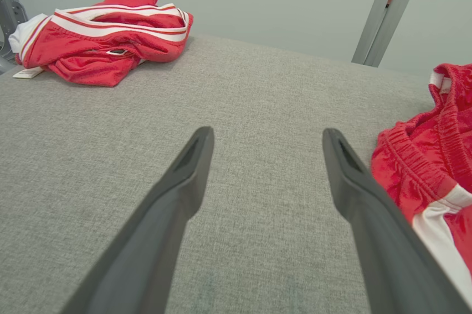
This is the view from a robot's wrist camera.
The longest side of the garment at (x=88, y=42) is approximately 19.5 cm.
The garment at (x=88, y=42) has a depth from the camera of 28.7 cm.
